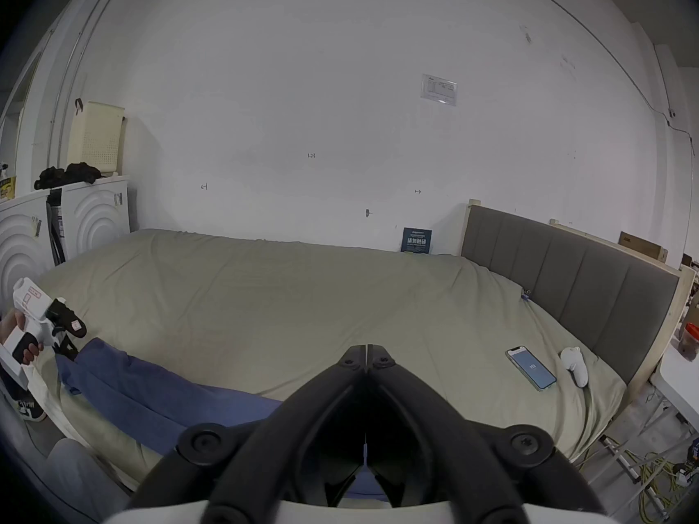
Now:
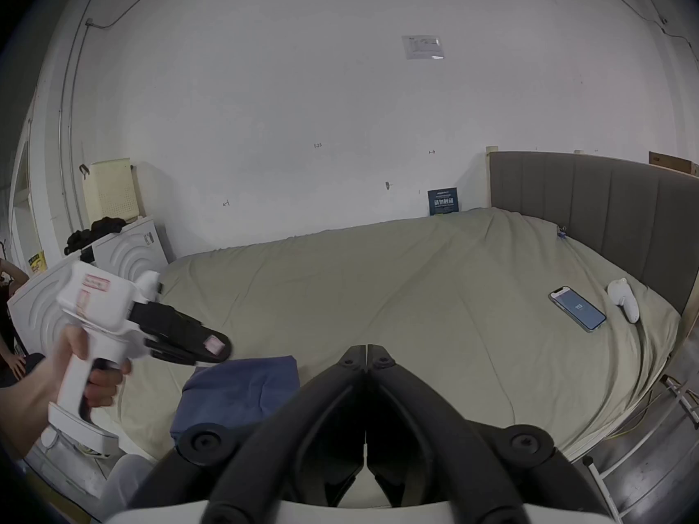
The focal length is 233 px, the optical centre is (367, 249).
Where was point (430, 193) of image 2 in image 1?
[406, 230]
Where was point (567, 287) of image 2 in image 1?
[524, 347]
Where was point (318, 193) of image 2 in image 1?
[298, 203]
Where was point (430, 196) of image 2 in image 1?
[405, 233]
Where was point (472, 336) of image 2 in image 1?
[433, 379]
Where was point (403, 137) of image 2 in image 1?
[394, 171]
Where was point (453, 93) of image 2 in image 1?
[453, 141]
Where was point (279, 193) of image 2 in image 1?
[260, 192]
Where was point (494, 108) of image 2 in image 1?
[486, 164]
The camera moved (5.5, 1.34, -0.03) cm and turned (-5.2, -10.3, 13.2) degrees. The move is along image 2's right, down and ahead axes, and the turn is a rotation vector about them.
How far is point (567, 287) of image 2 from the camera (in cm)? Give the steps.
Match in image 1: (524, 347)
Lens distortion: too large to triangulate
Estimated depth ≈ 42.6 cm
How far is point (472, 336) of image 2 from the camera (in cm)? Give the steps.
Match in image 1: (433, 379)
Lens distortion: too large to triangulate
Estimated depth ≈ 39.0 cm
